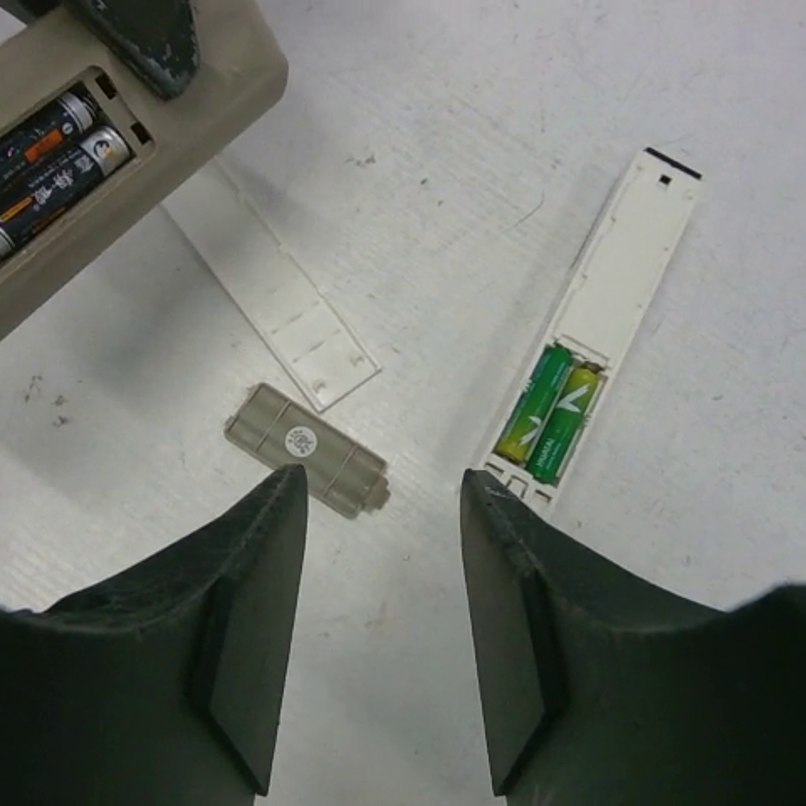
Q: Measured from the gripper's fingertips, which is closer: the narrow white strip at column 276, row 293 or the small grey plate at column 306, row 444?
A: the small grey plate
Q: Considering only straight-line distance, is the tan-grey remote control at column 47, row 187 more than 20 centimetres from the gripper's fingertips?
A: no
